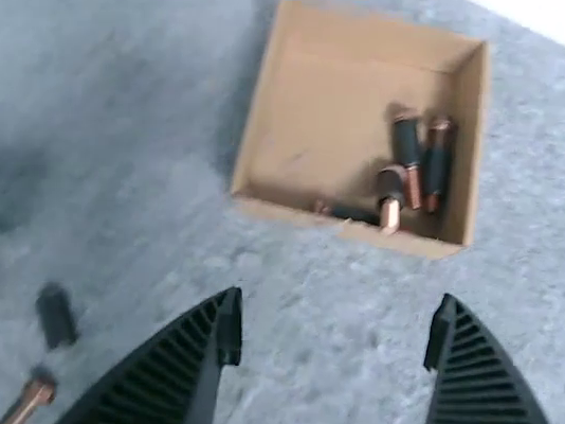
- i wonder if the cardboard box at [331, 96] is wider than 30 cm
(a) No
(b) Yes
- a
